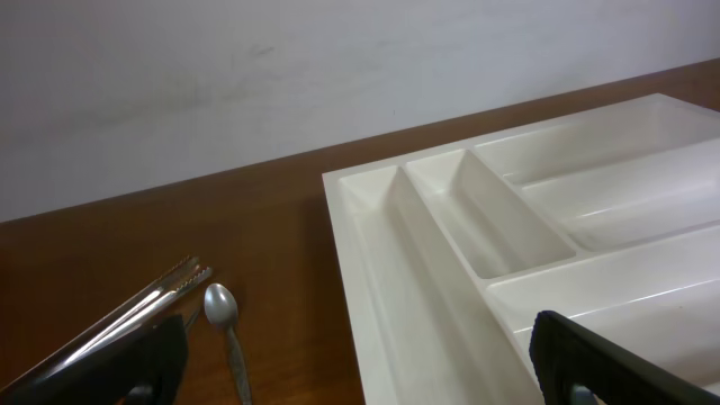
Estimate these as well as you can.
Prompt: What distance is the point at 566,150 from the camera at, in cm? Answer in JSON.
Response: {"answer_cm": 44.9}

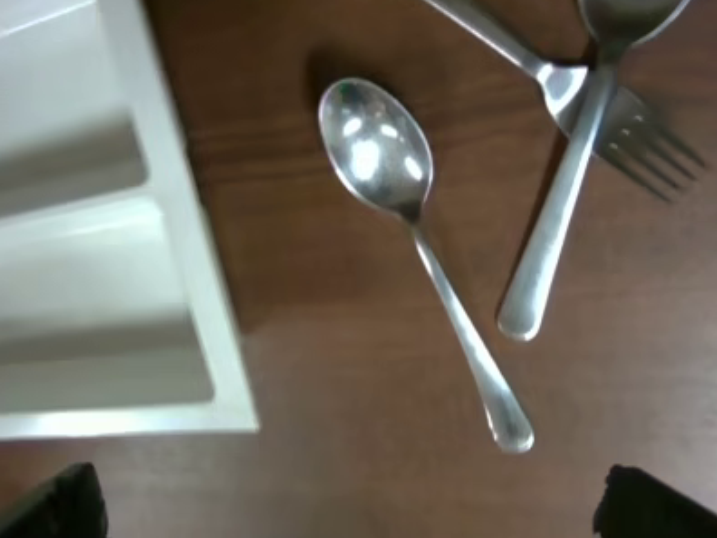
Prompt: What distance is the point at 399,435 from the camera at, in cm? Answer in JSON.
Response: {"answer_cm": 31.3}

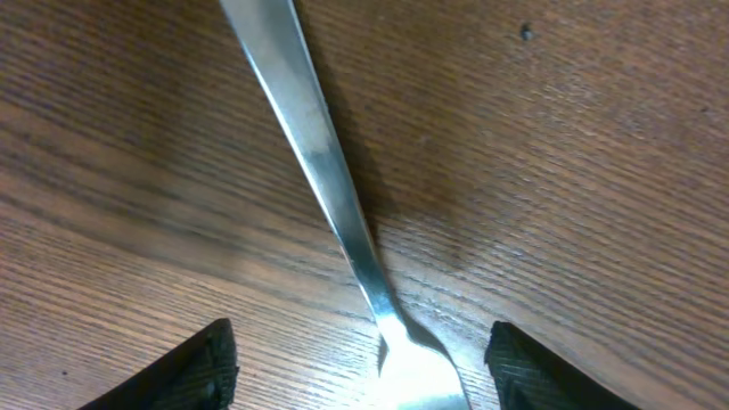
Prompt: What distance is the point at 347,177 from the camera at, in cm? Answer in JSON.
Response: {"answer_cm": 10.8}

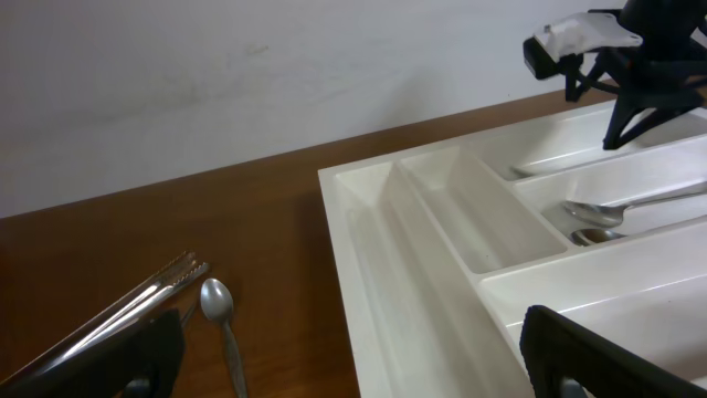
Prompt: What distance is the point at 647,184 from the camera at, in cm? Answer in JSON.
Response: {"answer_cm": 36.7}

